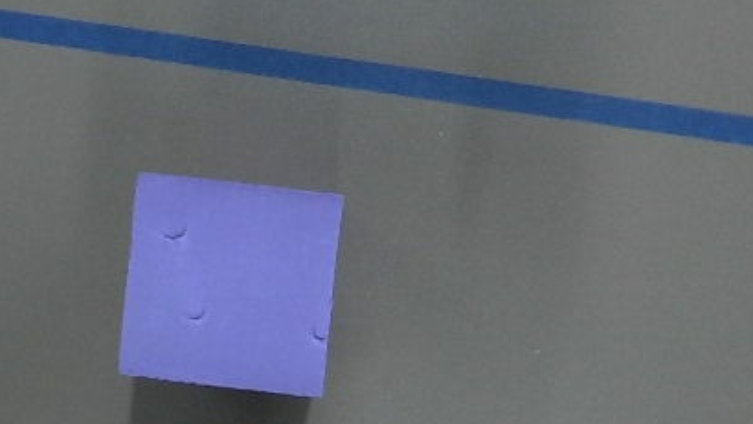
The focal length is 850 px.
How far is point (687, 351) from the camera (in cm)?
30.1
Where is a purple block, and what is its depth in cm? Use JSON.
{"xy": [232, 281], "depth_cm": 24.8}
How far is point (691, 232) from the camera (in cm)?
29.8
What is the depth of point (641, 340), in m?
0.30
